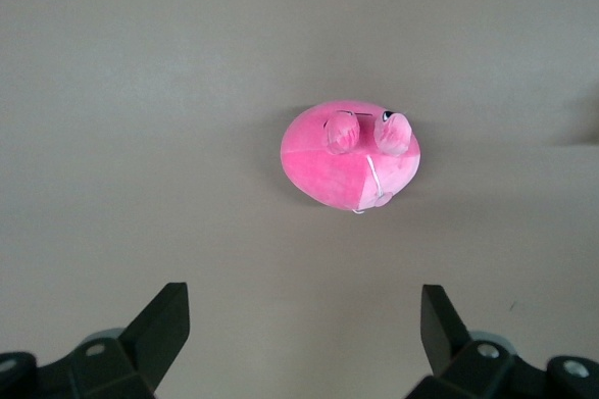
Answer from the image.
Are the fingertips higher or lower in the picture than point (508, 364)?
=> higher
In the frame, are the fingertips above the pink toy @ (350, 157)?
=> no
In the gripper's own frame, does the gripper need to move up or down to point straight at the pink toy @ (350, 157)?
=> up
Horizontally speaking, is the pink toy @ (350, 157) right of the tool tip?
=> yes
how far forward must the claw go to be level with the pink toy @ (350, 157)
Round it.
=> ~32 cm
